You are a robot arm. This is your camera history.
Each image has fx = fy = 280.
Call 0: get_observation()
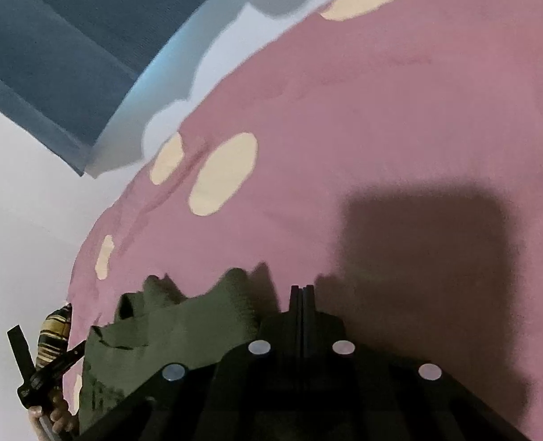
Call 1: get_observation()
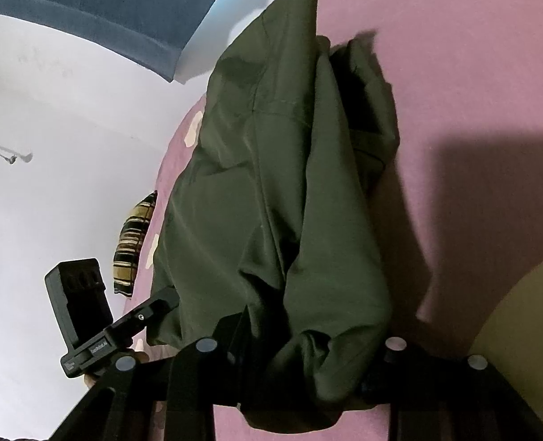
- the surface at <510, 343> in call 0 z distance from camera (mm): 70
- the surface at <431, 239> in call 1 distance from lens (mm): 90
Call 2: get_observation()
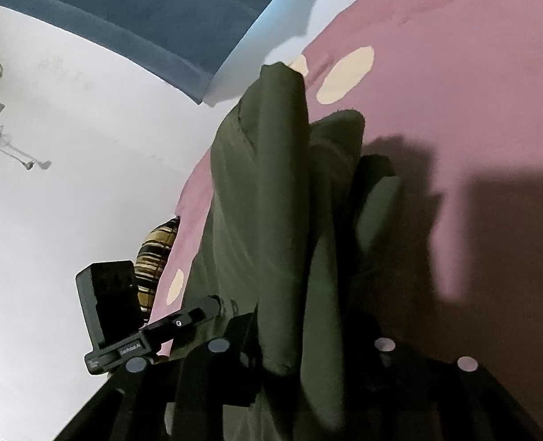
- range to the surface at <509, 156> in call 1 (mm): 68
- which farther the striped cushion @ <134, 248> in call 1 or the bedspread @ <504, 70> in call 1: striped cushion
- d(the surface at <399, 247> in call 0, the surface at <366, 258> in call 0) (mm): 19
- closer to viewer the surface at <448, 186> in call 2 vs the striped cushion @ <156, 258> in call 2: surface at <448, 186> in call 2
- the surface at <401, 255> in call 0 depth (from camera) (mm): 124
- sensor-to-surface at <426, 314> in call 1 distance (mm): 81
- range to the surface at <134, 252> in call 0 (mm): 387
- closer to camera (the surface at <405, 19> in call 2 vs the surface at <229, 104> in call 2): surface at <405, 19> in call 2
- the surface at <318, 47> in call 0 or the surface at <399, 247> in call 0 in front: surface at <399, 247> in call 0
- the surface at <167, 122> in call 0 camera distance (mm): 689
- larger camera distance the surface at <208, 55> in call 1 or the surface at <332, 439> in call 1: surface at <208, 55> in call 1
